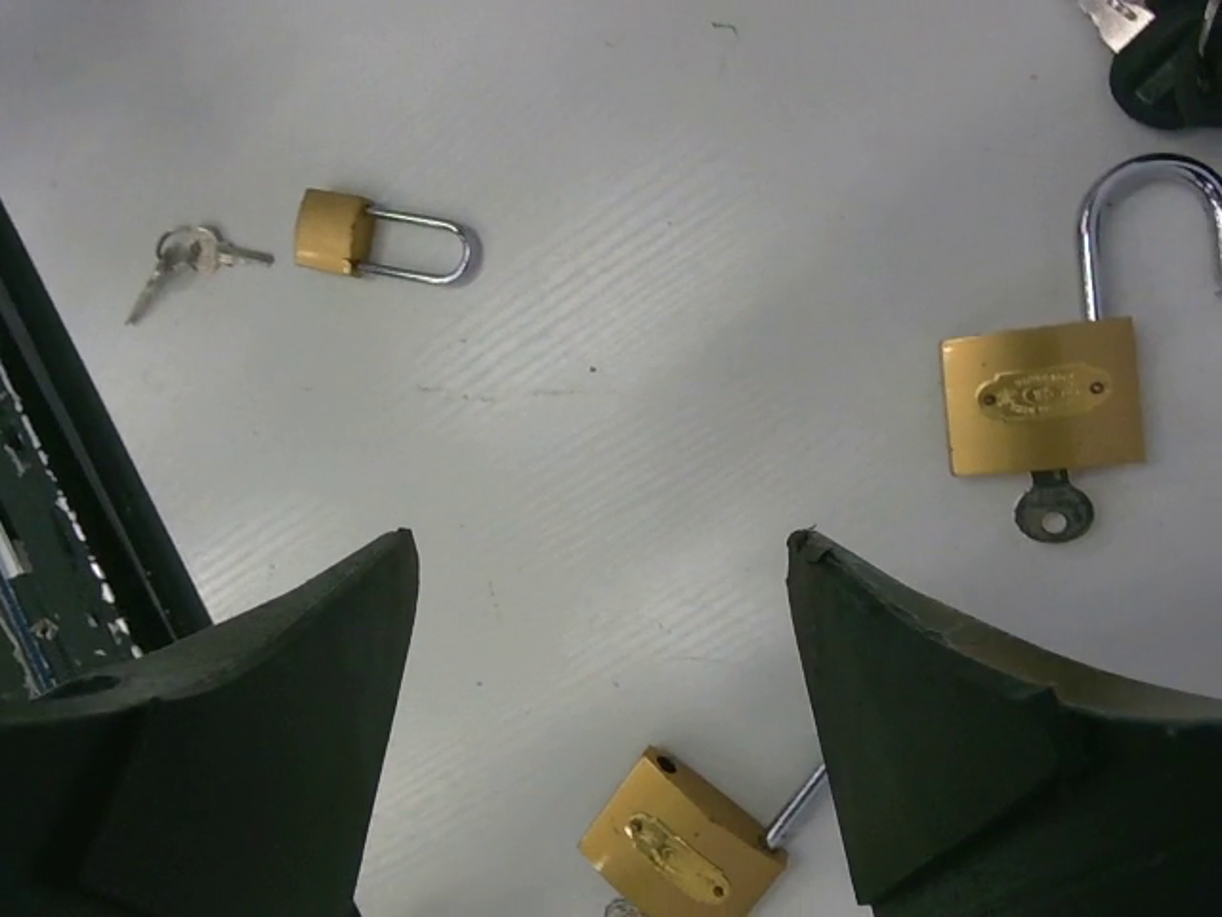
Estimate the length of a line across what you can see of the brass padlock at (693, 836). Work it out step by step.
Actual size ≈ 6.3 cm
Opposite edges: (593, 824), (780, 847)
Size in the image = √((780 - 593)² + (847 - 824)²) = 188 px
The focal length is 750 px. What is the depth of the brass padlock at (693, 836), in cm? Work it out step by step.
Distance = focal length · actual size / size in the image = 750 · 6.3 / 188 = 25.1 cm
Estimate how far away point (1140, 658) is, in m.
0.209
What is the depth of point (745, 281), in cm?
24.0
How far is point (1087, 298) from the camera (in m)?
0.208
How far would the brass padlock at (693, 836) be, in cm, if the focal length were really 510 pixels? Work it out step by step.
Distance = focal length · actual size / size in the image = 510 · 6.3 / 188 = 17.1 cm
